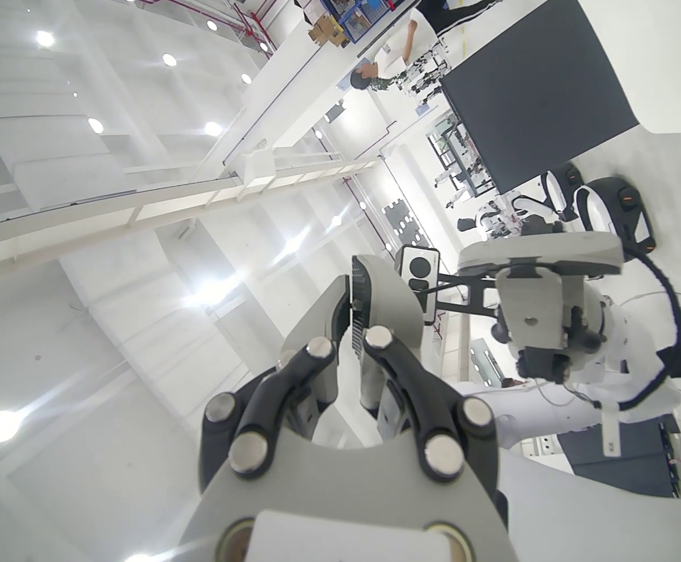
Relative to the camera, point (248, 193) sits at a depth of 4.92 m.
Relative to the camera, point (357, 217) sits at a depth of 7.29 m.
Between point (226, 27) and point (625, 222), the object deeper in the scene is point (226, 27).
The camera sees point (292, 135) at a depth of 4.90 m.
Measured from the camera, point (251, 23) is 5.53 m away.
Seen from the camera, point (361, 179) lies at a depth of 7.38 m.
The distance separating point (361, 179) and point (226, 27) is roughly 4.65 m.
